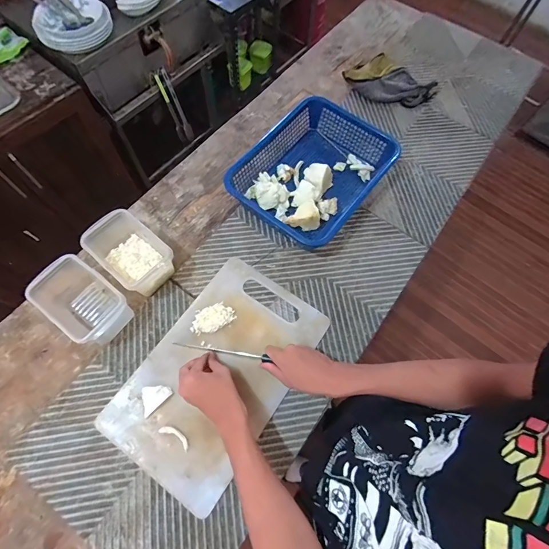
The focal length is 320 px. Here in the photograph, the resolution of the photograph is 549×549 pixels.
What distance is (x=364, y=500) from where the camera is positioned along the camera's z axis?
1.265 feet

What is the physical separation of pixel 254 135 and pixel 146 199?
31.3 cm

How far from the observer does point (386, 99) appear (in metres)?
0.865

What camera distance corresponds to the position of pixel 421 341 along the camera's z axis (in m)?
1.609

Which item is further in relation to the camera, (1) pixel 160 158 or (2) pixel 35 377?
(1) pixel 160 158

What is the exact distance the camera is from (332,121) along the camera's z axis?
30.14 inches

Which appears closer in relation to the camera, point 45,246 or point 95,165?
point 95,165

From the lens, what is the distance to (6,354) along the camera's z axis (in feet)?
2.003

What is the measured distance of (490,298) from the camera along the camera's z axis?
5.799ft

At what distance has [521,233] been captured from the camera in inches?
76.74

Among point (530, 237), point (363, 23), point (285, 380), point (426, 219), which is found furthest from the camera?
point (530, 237)

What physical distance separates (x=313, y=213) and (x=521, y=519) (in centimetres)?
54.8

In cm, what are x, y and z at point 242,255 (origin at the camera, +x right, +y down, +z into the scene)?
(-6.9, -4.1, 68.9)

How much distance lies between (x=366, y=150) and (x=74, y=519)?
35.57 inches

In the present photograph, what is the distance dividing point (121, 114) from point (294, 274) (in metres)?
0.968

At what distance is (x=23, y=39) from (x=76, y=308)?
1008 millimetres

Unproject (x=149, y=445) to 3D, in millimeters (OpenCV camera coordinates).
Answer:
(-212, 291, 551)

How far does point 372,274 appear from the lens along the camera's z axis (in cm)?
69.7

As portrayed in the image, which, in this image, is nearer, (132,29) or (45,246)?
(132,29)

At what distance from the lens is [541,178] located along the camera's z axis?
6.700 feet

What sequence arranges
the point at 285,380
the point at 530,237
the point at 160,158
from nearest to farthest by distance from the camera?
the point at 285,380 < the point at 160,158 < the point at 530,237

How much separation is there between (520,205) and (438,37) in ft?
4.973

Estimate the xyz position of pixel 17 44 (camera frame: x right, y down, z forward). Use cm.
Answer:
(-82.9, -74.0, 104.6)
